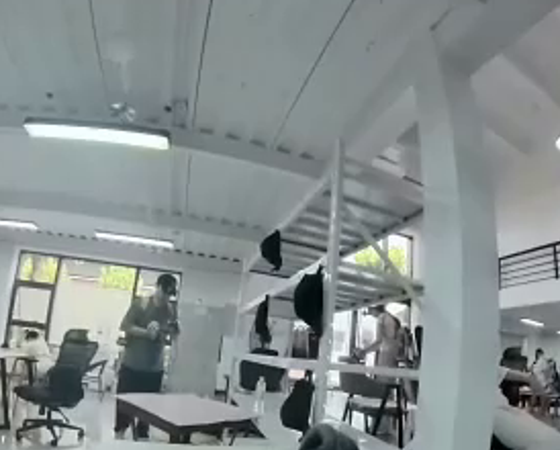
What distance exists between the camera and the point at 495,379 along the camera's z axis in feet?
3.138

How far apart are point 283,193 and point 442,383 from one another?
297.4 centimetres

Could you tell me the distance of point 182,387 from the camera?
4553mm

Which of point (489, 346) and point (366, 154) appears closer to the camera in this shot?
point (489, 346)

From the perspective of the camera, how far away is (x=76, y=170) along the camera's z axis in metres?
3.384

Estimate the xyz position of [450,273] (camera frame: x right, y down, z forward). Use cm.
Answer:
(67.3, 15.8, 112.3)

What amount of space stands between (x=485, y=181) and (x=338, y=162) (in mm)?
684

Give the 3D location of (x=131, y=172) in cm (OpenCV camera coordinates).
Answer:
(-167.9, -66.0, 348.1)

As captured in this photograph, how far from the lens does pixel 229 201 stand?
402.6cm

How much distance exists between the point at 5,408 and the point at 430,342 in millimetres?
3549

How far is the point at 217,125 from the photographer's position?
275.7cm

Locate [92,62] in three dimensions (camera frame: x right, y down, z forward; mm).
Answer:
(-1314, -1258, 2070)

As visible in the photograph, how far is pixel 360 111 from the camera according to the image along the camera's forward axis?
2.366 meters

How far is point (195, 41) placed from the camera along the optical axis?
1.987 m

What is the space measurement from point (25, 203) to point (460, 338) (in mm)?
5094

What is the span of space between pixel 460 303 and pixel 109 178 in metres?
3.832

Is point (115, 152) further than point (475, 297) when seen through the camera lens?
Yes

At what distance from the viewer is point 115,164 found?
3.311 m

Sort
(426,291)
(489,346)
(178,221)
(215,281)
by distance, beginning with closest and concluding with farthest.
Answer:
(489,346)
(426,291)
(178,221)
(215,281)

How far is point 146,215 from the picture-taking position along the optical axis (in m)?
4.240

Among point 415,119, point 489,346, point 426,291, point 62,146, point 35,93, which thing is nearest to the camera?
point 489,346

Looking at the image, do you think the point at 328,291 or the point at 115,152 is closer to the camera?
the point at 328,291

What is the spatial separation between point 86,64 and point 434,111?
229.3 centimetres
